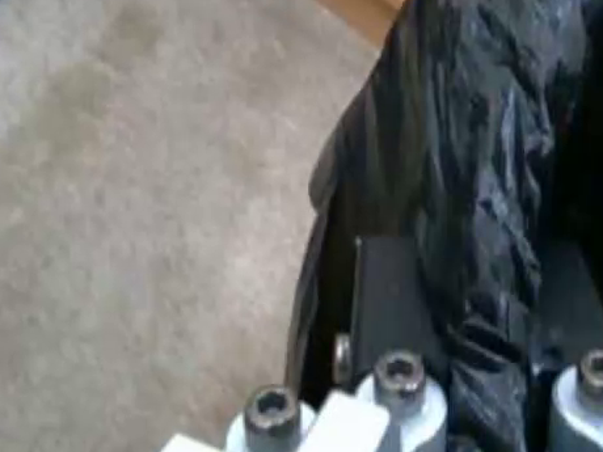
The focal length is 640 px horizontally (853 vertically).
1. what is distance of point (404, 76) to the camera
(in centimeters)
About 12.0 centimeters
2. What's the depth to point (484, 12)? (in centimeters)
About 10.5 centimeters
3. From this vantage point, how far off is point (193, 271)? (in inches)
About 21.9 inches
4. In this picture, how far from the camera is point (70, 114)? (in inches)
About 23.3 inches
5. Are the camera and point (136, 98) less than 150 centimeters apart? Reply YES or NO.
YES
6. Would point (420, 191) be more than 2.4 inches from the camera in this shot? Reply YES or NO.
YES
